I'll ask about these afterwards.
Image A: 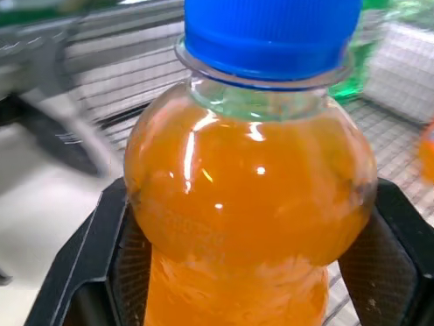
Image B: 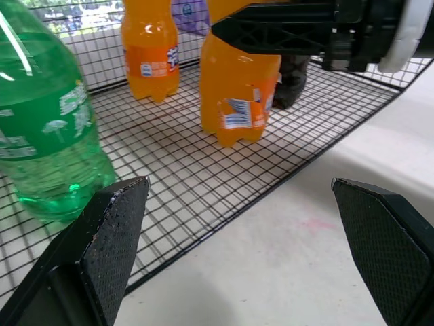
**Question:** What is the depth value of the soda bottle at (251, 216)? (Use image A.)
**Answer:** Around 63 millimetres.

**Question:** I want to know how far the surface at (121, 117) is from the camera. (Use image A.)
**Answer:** Around 335 millimetres.

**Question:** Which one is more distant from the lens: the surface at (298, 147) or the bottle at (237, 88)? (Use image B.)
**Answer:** The surface at (298, 147).

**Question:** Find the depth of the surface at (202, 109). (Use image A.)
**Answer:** Around 66 millimetres.

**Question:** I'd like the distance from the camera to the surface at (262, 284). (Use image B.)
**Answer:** Around 160 millimetres.

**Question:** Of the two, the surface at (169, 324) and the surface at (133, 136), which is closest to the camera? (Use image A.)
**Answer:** The surface at (133, 136).

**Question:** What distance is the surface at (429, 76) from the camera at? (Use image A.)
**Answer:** Around 354 millimetres.

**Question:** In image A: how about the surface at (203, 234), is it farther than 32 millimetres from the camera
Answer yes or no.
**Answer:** Yes.

